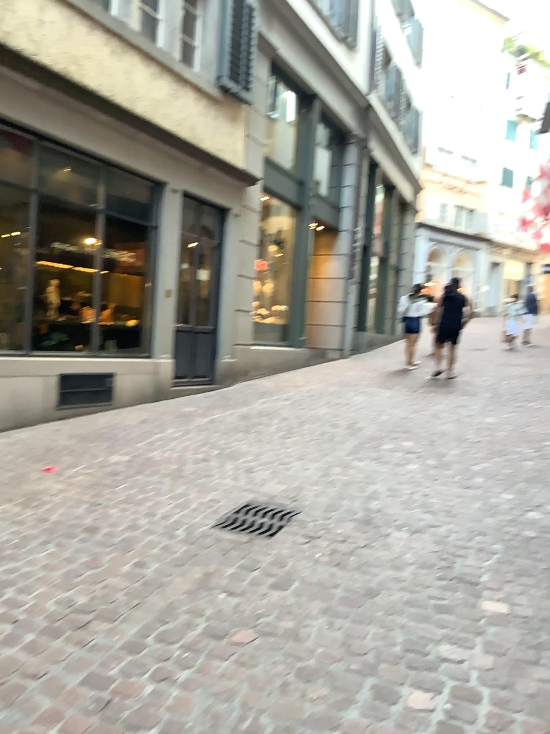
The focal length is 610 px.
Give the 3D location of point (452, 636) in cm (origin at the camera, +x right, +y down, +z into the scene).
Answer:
(68, 105, 231)

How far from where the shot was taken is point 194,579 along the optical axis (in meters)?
2.72

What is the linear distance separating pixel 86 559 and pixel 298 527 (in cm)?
112

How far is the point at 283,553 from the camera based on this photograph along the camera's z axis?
3.01m

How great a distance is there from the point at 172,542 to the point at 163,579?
402 millimetres

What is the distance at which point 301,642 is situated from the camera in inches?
88.6

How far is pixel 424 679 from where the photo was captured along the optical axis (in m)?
2.05

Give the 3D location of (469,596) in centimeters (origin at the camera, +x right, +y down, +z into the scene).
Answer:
(85, 102, 264)

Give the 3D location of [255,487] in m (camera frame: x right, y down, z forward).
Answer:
(-0.12, 0.85, 4.02)

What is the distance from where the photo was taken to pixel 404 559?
298cm

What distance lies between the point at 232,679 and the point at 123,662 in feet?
1.29

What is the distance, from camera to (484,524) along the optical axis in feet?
11.5

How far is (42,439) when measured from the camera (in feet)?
16.1

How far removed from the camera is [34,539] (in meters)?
3.06

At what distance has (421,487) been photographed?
4102mm
